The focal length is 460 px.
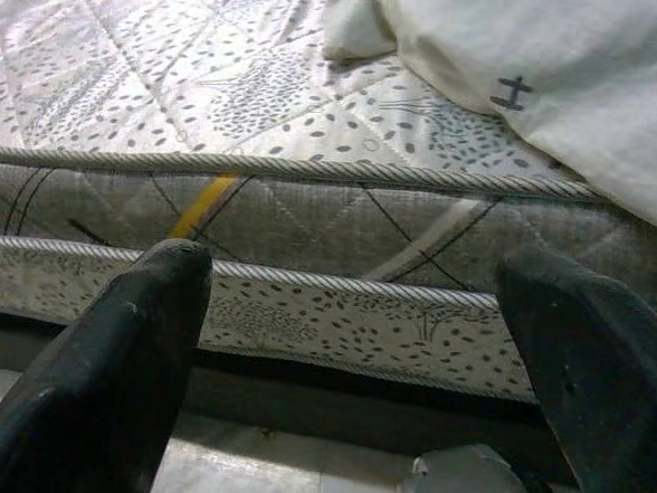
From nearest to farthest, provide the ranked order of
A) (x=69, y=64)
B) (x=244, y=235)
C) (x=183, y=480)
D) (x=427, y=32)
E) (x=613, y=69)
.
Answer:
(x=613, y=69), (x=427, y=32), (x=244, y=235), (x=69, y=64), (x=183, y=480)

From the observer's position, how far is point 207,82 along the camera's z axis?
1.131 feet

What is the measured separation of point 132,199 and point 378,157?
0.534ft

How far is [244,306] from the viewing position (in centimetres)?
34.7

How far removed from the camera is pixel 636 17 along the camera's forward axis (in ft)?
0.602

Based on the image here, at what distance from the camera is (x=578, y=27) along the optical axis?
0.199 meters

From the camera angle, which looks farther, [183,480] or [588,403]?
[183,480]

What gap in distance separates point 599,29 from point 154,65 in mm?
325

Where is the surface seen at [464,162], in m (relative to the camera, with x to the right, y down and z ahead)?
(0.076, -0.047, 0.253)

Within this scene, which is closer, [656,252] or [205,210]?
[656,252]

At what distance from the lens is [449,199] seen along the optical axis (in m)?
0.244

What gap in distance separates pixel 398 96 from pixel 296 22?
152 mm

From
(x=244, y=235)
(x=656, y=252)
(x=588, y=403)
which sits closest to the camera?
(x=588, y=403)

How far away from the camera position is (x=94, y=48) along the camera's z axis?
1.369ft

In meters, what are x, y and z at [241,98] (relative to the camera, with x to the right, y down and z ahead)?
(-0.061, -0.104, 0.321)

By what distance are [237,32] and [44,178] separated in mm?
199

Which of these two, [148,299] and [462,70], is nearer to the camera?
[148,299]

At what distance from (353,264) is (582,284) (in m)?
0.205

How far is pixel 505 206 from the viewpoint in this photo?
0.237 m

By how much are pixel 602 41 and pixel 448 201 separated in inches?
3.85

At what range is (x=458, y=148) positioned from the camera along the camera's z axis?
0.260 metres

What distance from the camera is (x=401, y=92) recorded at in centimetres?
30.1

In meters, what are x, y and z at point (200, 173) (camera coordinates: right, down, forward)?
(-0.080, -0.045, 0.284)
